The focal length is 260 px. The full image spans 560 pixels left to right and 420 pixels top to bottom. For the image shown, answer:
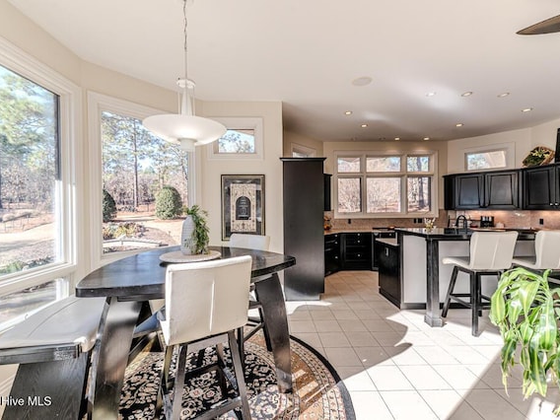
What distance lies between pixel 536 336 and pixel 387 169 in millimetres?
5618

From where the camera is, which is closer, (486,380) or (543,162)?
(486,380)

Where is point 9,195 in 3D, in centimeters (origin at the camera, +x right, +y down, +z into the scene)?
(-207, -11, 196)

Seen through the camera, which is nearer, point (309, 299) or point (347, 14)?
point (347, 14)

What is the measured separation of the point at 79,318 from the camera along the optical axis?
4.73 ft

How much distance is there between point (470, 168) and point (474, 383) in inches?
206

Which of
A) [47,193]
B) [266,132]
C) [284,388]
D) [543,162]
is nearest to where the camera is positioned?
[284,388]

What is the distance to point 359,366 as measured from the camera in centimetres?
217

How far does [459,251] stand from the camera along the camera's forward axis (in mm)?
3247

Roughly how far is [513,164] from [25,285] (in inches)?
296

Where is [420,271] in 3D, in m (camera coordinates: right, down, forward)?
(1.77, 0.78, 3.33)

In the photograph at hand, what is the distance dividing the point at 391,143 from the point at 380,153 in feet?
1.17

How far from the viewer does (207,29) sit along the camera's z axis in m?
2.20

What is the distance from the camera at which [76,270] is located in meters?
2.51

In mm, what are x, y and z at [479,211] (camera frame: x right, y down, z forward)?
(4327, 32, 5774)

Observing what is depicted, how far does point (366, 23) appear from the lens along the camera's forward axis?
2151 millimetres

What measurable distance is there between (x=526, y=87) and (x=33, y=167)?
17.9 ft

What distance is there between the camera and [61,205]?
2.42m

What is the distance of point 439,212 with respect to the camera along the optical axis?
6120 millimetres

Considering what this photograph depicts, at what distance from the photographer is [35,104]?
7.14 feet

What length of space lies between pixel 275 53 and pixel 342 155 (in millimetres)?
3786

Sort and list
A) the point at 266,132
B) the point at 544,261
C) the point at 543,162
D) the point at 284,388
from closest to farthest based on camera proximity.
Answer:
the point at 284,388 < the point at 544,261 < the point at 266,132 < the point at 543,162

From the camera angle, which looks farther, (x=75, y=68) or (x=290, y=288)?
(x=290, y=288)
